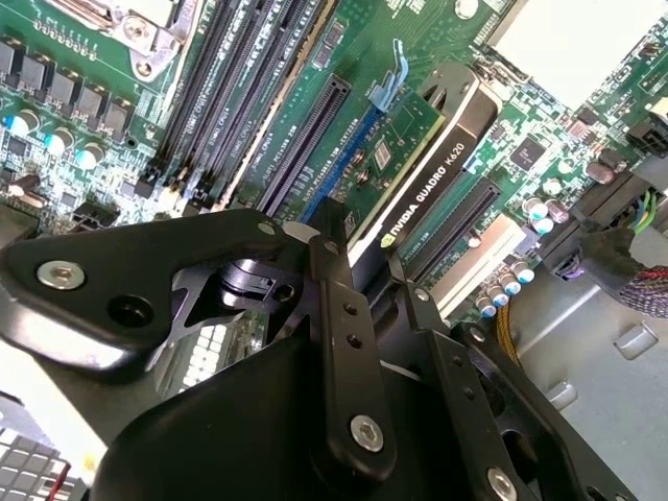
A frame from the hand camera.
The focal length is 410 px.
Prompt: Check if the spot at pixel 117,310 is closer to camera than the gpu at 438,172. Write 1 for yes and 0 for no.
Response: 1

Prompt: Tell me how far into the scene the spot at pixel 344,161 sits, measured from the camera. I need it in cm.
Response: Around 17.9 cm.

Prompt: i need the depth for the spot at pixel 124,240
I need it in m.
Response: Around 0.079 m.

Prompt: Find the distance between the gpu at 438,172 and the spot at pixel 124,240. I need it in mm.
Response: Around 88 mm.

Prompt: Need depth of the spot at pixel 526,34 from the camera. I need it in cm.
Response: Around 14.9 cm.

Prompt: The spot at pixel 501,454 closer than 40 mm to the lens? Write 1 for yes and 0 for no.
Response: 0

